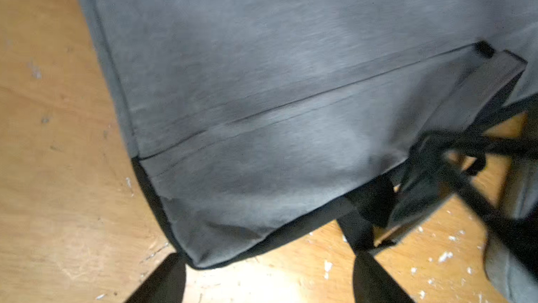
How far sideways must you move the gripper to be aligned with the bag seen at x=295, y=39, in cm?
2.5 cm right
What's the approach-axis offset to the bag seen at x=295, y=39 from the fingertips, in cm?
9.9 cm
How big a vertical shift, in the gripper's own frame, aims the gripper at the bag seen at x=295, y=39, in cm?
6.5 cm up
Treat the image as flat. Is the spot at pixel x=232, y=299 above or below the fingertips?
below
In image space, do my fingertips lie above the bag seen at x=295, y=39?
no
